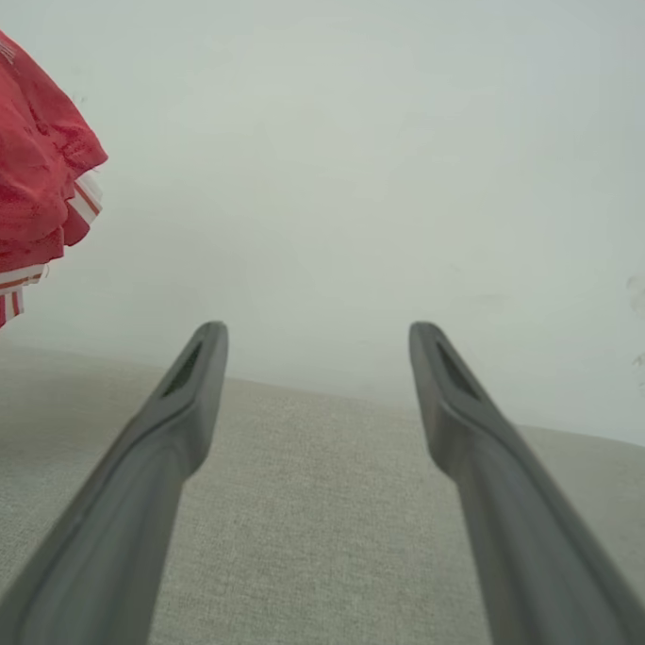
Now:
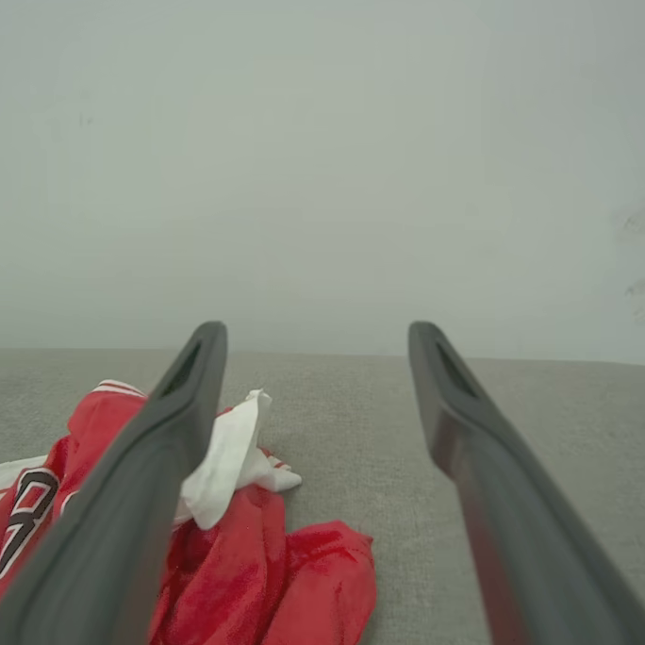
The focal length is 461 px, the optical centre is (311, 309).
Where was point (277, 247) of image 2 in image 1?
[270, 264]
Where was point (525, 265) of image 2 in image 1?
[532, 319]
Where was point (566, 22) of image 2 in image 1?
[610, 69]
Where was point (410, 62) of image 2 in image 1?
[440, 88]
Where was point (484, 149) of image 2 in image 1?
[505, 191]
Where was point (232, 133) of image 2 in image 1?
[237, 136]
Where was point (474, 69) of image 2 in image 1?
[507, 105]
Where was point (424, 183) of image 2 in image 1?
[437, 218]
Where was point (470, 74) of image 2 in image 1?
[501, 109]
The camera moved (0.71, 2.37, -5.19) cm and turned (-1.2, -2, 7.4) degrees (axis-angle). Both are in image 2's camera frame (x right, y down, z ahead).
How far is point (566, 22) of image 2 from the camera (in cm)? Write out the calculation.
In image 1: (610, 69)
Lens distortion: too large to triangulate
Depth by eye ≈ 51.9 cm
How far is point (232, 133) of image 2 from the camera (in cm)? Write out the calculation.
In image 1: (237, 136)
Lens distortion: small
With the camera's turn undone = (237, 136) rotated by (1.2, 2, -7.4) degrees = (231, 136)
Disparity in y = 136 - 133 = 3 px, too small to triangulate
Depth by eye ≈ 60.5 cm
